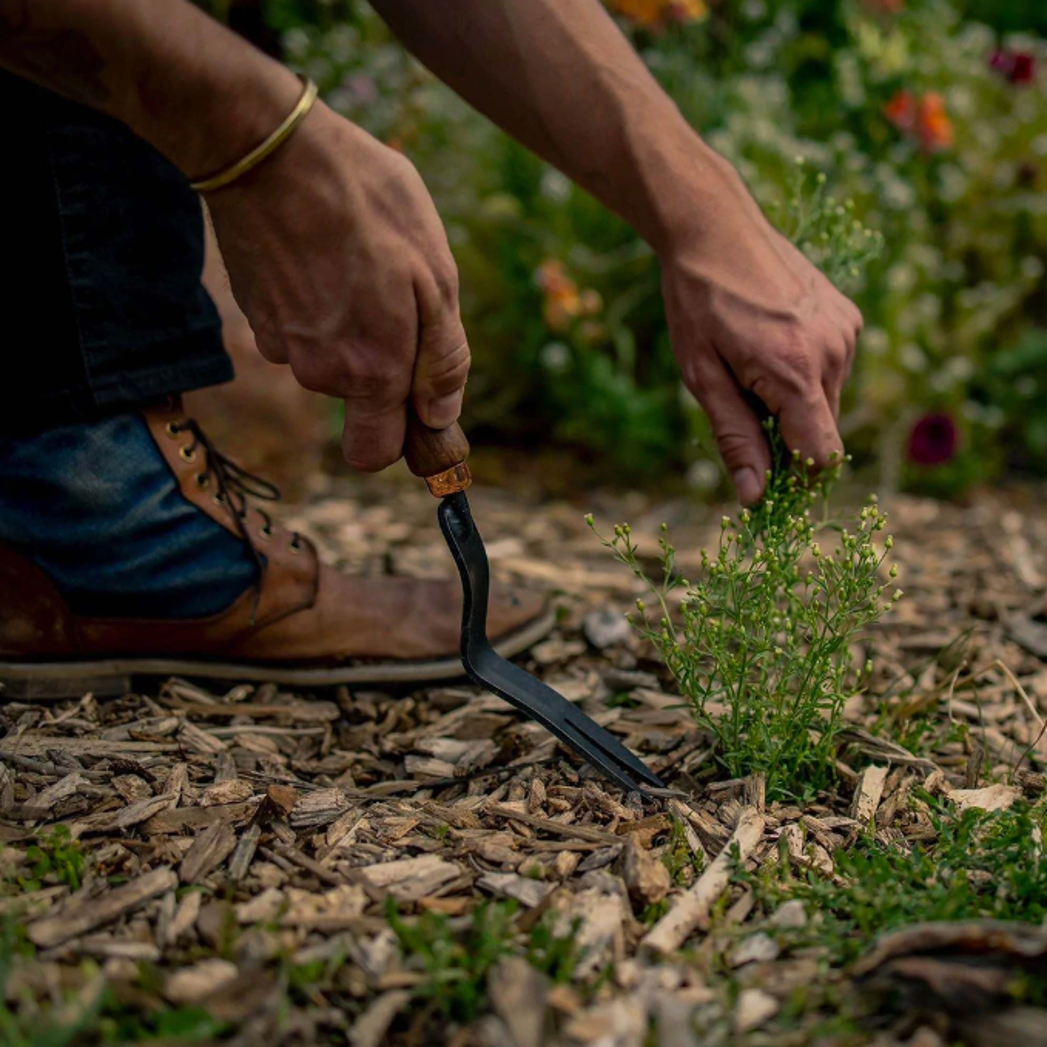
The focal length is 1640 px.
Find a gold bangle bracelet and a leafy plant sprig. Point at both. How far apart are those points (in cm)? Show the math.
Gold bangle bracelet: pixel (264, 145), depth ≈ 63.1 cm
Leafy plant sprig: pixel (771, 628), depth ≈ 72.7 cm
Offset in the image plane ≈ 28.5 cm
Depth offset = 72.7 - 63.1 = 9.6 cm
Straight-line distance = sqrt(offset in the image plane^2 + depth offset^2) = sqrt(28.5^2 + 9.6^2) = 30.1 cm
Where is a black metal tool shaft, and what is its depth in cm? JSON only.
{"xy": [475, 592], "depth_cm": 76.3}
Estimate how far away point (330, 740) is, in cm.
83.7
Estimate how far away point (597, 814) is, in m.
0.731
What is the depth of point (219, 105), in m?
0.622
